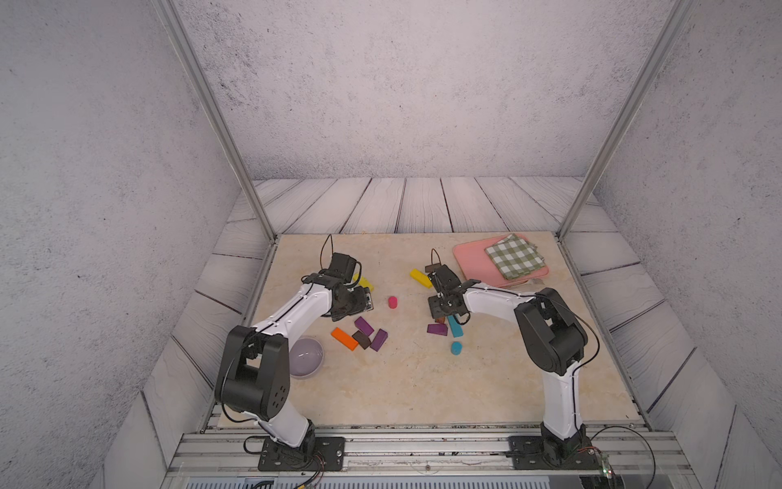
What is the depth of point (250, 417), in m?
0.500
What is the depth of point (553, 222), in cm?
123.5
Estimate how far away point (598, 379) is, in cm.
86.8
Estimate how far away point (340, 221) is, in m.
1.226
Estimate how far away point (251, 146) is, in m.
0.988
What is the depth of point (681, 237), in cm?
74.3
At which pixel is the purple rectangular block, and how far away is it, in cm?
(380, 338), 93.6 cm
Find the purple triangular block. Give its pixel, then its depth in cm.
(362, 325), 97.3 cm
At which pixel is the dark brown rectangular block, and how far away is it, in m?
(363, 340), 0.932 m
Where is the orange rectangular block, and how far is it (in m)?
(338, 333), 0.960 m
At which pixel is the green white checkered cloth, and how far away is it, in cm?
(515, 257), 113.9 cm
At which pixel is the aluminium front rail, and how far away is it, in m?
(635, 454), 0.755 m
